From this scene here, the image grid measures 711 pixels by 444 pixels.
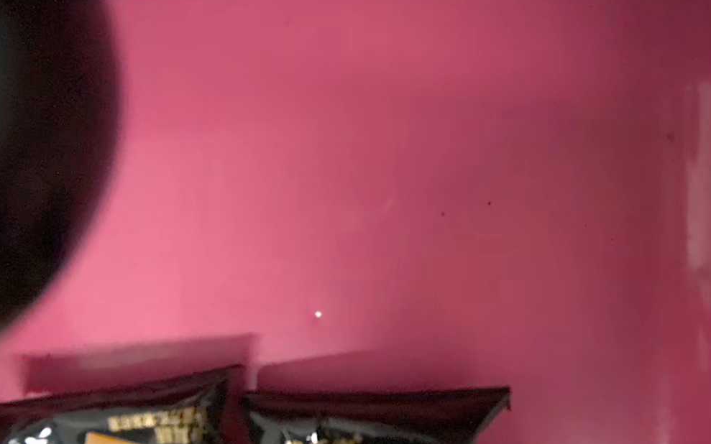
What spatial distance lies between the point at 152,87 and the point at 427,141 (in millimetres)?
64

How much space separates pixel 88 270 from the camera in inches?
4.91

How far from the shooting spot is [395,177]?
0.112 metres

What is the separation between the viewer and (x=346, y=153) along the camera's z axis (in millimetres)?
114

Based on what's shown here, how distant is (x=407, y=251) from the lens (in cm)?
11.1

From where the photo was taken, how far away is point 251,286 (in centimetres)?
11.7

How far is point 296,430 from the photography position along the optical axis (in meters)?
0.093

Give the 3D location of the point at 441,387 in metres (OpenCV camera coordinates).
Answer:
(0.020, 0.036, 0.106)

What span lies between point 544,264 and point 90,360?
0.111m

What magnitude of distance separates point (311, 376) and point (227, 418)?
0.070 feet

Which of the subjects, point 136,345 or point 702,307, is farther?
point 136,345

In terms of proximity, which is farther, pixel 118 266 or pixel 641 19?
pixel 118 266

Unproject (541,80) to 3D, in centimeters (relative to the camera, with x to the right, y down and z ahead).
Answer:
(4.1, -2.8, 10.6)

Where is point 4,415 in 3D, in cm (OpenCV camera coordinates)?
(-7.2, 3.8, 10.7)

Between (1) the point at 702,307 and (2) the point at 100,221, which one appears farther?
(2) the point at 100,221

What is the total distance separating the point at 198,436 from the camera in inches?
3.97

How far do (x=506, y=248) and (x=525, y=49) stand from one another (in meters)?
0.040

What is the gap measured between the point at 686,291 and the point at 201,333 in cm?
11.3

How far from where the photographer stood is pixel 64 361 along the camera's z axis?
125 mm

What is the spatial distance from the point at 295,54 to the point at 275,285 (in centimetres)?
4.8

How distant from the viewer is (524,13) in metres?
0.107
